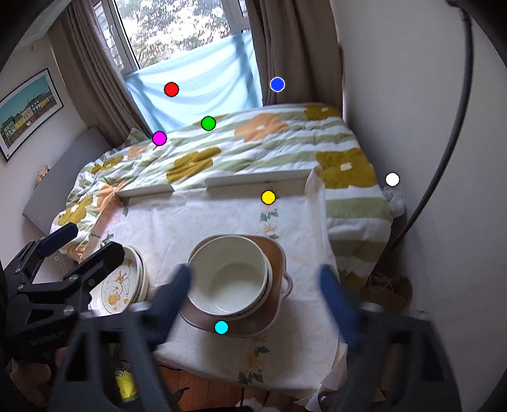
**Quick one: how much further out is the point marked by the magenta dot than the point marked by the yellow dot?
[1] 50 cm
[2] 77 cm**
2

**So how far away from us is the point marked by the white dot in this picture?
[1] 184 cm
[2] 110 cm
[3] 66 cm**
3

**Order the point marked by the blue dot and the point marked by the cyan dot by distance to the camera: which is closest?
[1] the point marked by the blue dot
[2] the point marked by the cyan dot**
2

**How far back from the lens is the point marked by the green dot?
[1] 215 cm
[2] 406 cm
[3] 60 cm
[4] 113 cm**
4

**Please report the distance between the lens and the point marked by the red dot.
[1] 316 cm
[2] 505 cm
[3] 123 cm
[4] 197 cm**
3

